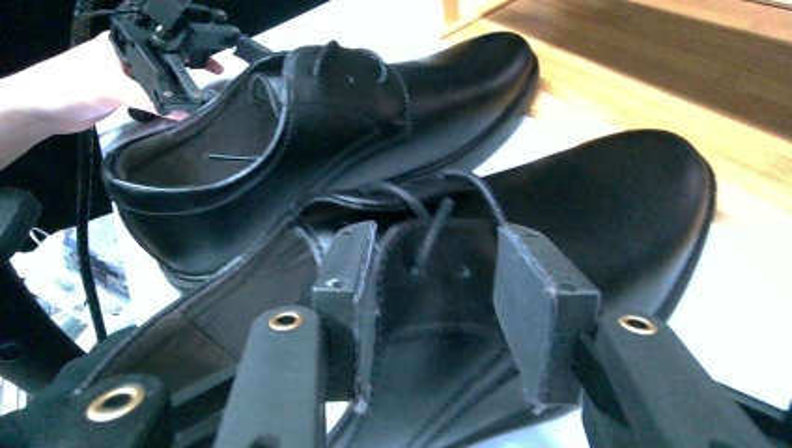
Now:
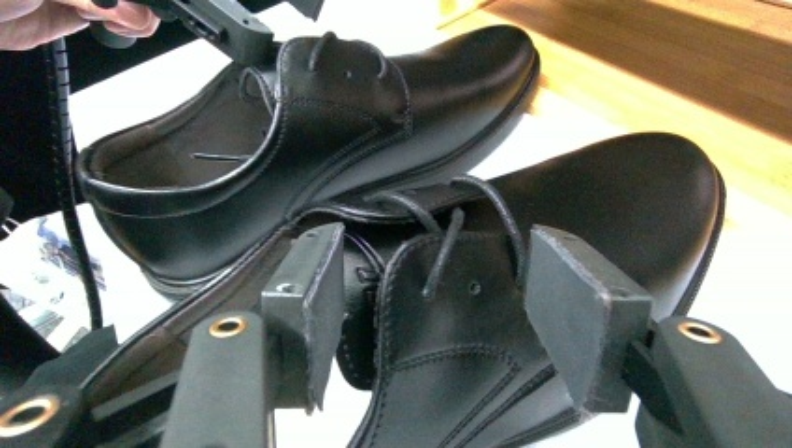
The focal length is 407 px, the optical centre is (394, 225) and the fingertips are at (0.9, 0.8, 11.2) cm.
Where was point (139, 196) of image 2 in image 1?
[158, 195]
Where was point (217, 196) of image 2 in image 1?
[230, 194]
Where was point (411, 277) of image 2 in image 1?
[401, 257]
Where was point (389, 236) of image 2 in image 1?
[382, 221]
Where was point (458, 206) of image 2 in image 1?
[448, 195]
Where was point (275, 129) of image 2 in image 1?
[282, 131]
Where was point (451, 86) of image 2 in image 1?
[451, 90]
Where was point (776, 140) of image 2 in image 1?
[772, 137]
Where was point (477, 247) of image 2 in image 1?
[464, 232]
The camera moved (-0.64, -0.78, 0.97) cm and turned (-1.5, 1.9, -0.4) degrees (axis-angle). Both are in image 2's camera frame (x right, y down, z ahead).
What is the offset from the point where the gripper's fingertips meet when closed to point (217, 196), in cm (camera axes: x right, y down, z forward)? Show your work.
In image 1: (230, 194)
Lens distortion: small, but the shift is too small to rely on once the turn is undone
Depth ≈ 17.6 cm
Right of the camera = (x - centre x) · depth / focal length = (217 - 394) · 17.6 / 407 = -7.7 cm
Down from the camera = (y - centre y) · depth / focal length = (196 - 225) · 17.6 / 407 = -1.3 cm
Offset = (right, down, depth) - fingertips = (-7.7, -1.3, 17.6) - (0.9, 0.8, 11.2) = (-8.6, -2.1, 6.4) cm
Would the fingertips close on that exact spot? no
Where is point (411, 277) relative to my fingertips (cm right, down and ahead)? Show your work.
In image 1: (401, 257)
Lens distortion: small
Without the rotation = (401, 257) rotated by (1.5, -1.9, 0.4) degrees = (387, 246)
Parallax in y = 246 - 277 = -31 px
Pixels from centre = 246 - 225 = 21 px
Depth = (focal length · move down - pixels from centre · move ahead) / parallax = (407 · (-0.78) - 21 · 0.97) / (-31) = (-317.46 - 20.37) / (-31) = -337.83 / (-31) = 10.9 cm
Right of the camera = (x - centre x) · depth / focal length = (411 - 394) · 10.9 / 407 = 0.5 cm
Down from the camera = (y - centre y) · depth / focal length = (277 - 225) · 10.9 / 407 = 1.4 cm
Offset = (right, down, depth) - fingertips = (0.5, 1.4, 10.9) - (0.9, 0.8, 11.2) = (-0.4, 0.6, -0.3) cm
Would the fingertips close on that exact spot? yes
